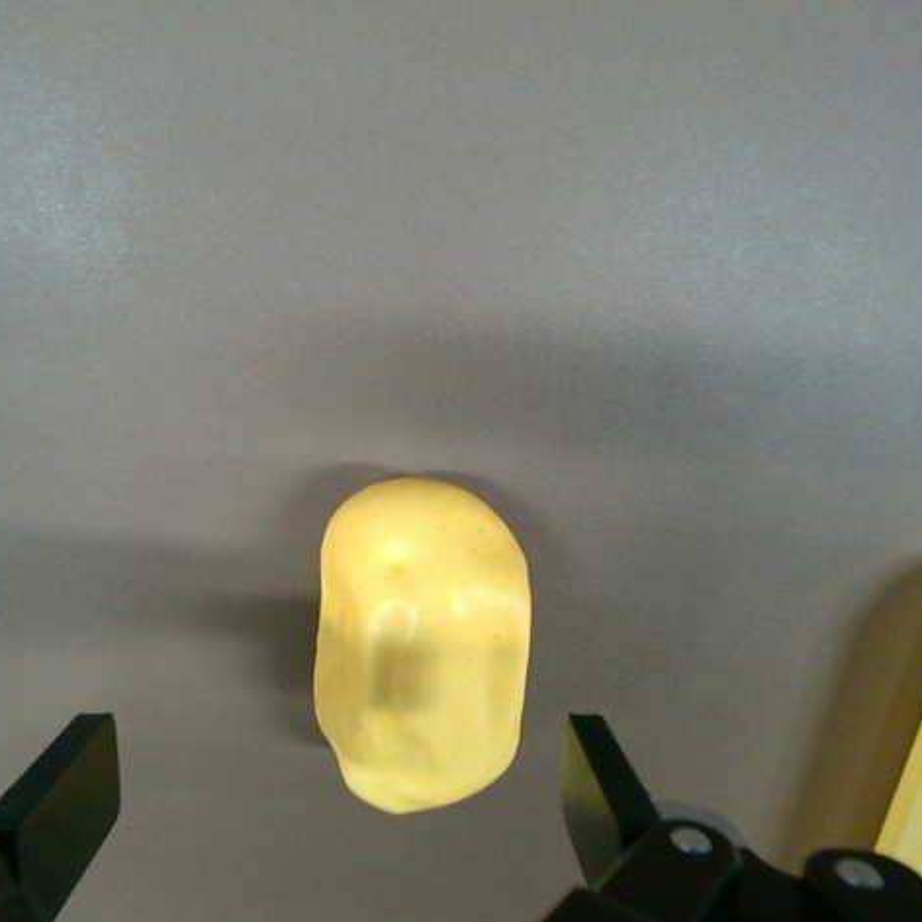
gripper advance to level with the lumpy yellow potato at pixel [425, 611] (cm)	0.9
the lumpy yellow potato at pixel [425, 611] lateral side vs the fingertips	right
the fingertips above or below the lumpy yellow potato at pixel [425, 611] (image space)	below
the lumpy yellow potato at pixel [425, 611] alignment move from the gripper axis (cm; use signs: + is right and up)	(1.8, 3.1)
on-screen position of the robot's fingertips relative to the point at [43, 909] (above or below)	above
